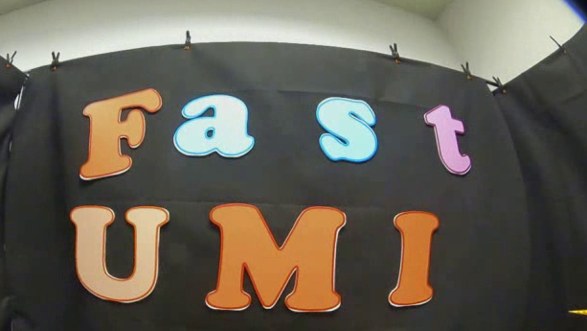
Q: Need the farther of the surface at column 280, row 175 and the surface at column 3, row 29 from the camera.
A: The surface at column 3, row 29
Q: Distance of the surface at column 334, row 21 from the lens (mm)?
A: 1142 mm
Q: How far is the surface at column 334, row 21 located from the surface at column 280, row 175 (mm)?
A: 808 mm
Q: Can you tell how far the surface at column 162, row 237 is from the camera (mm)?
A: 753 mm
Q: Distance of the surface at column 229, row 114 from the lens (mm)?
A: 909 mm
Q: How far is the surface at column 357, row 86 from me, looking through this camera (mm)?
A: 955 mm
